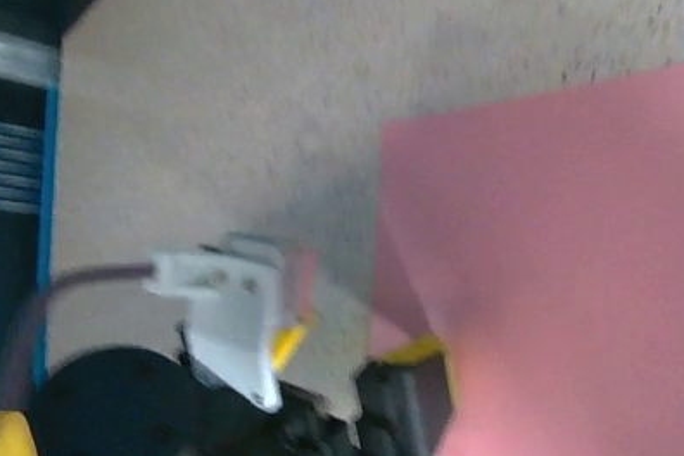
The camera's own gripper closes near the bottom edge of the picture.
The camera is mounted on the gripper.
<question>tcp to the pink paper @ (539, 216) along the approach axis, how far</question>
<answer>Around 23.4 cm forward.</answer>
<question>For alignment with the pink paper @ (539, 216), would you move the gripper left or right?</question>
<answer>I'm going with right.</answer>
